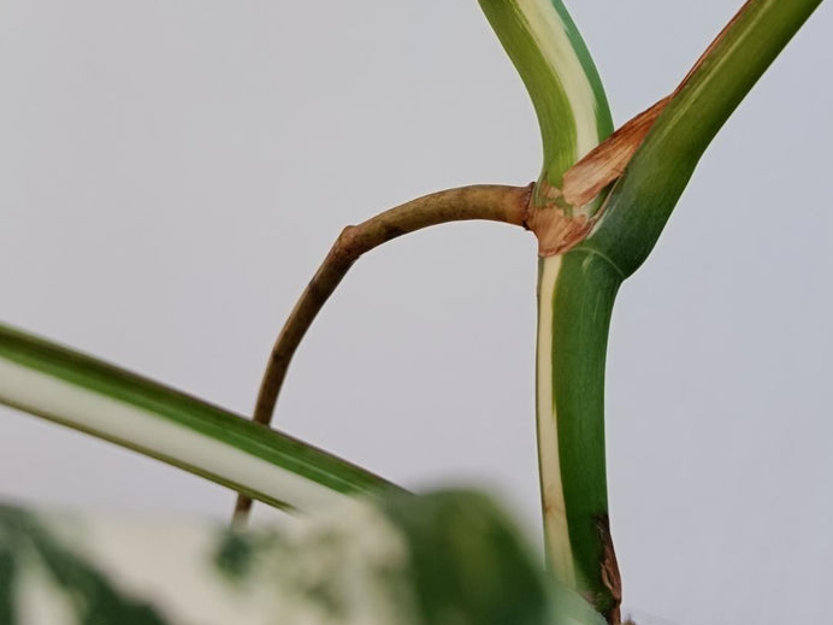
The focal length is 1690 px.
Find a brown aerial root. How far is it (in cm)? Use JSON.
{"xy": [362, 243], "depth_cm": 35.5}
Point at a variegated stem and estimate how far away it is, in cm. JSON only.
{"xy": [566, 135], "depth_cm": 30.6}
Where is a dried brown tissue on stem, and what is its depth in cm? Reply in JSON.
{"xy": [628, 140], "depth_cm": 29.1}
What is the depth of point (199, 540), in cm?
17.2
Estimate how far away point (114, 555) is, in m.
0.17
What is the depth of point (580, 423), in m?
0.27
